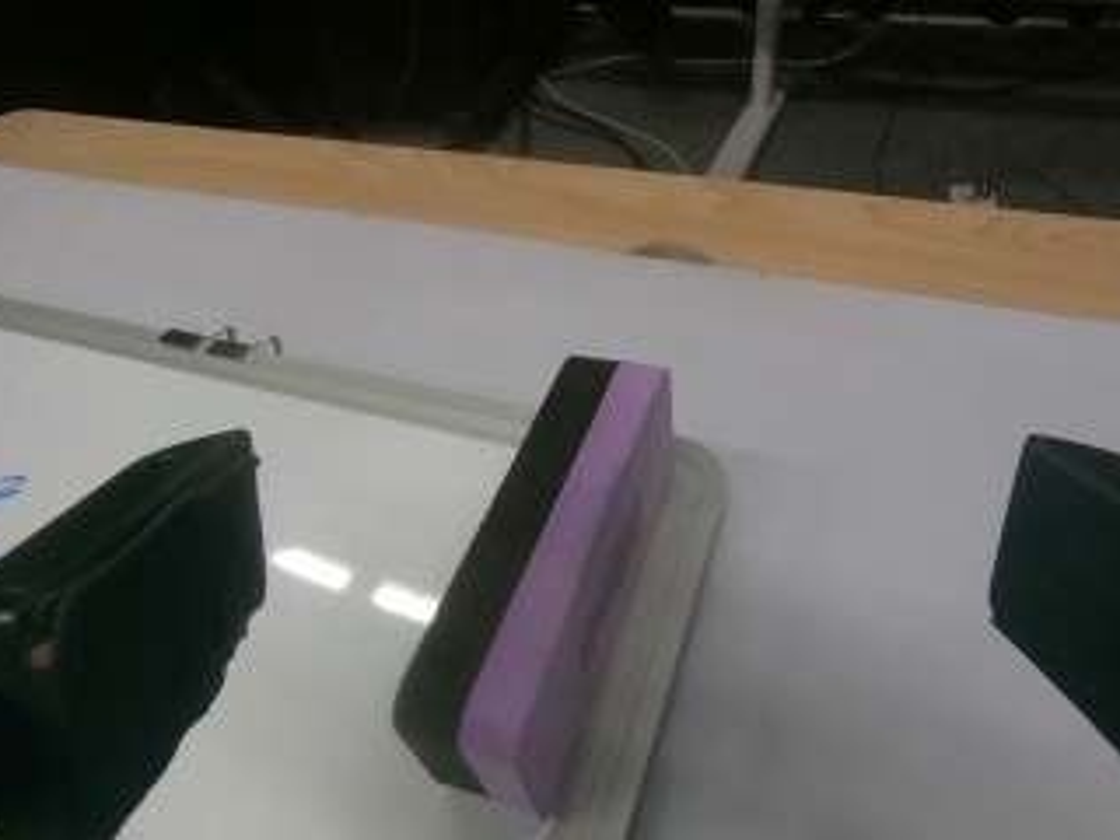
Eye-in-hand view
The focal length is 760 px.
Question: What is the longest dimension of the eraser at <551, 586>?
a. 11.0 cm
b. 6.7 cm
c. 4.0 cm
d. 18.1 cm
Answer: a

